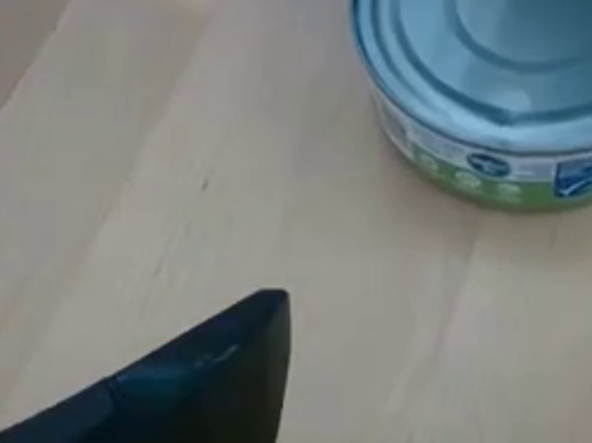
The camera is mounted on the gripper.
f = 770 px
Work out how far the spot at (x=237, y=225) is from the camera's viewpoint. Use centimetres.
The camera is 19.5 centimetres from the spot at (x=237, y=225).
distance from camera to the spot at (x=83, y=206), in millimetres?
Maybe 207 millimetres.
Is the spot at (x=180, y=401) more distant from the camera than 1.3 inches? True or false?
True
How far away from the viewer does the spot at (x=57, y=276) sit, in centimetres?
Looks like 20.0 centimetres.
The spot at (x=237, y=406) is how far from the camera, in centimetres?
Maybe 8.4 centimetres.
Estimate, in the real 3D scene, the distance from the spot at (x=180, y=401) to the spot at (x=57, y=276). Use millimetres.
roughly 136 millimetres
